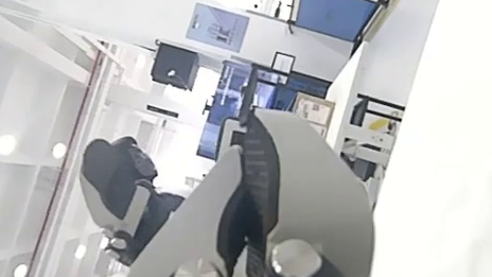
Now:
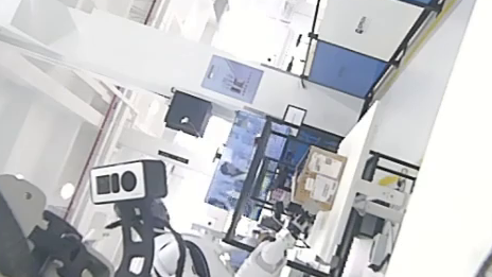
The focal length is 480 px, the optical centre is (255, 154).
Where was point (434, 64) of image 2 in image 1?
[421, 3]
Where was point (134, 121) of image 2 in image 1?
[121, 76]
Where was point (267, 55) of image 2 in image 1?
[253, 1]
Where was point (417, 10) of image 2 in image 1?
out of view
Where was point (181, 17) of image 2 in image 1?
out of view
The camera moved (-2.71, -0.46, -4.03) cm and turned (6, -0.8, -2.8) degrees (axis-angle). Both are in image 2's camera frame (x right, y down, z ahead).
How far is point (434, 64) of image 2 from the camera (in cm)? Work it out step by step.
In image 1: (421, 3)
Lens distortion: small
Without the rotation = (421, 3) rotated by (-6, 0.8, 2.8) degrees = (430, 64)
Parallax in x = 430 − 434 = -4 px, too small to triangulate
Depth ≈ 342.9 cm
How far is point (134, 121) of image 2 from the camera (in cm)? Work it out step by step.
In image 1: (121, 76)
Lens distortion: small
Without the rotation = (121, 76) rotated by (-6, 0.8, 2.8) degrees = (132, 121)
Parallax in x = 132 − 134 = -2 px, too small to triangulate
Depth ≈ 864.2 cm
